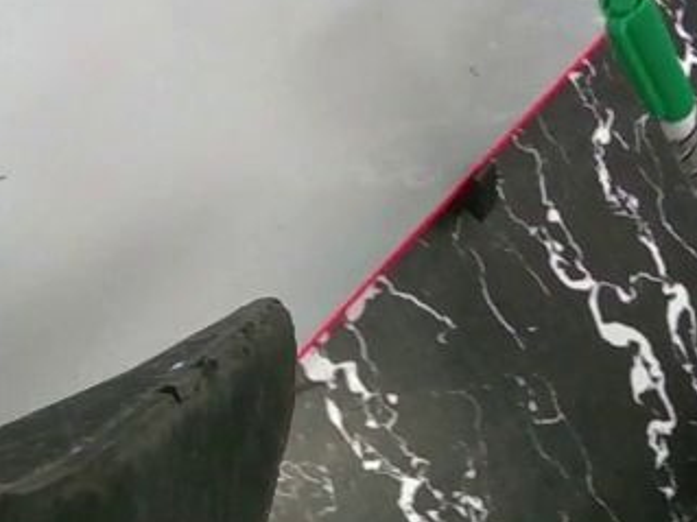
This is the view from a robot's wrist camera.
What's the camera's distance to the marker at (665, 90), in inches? About 8.1 in
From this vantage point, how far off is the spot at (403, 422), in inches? About 16.3 in
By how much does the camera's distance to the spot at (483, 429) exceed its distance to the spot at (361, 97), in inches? About 5.5 in
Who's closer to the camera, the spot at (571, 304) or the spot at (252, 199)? The spot at (252, 199)
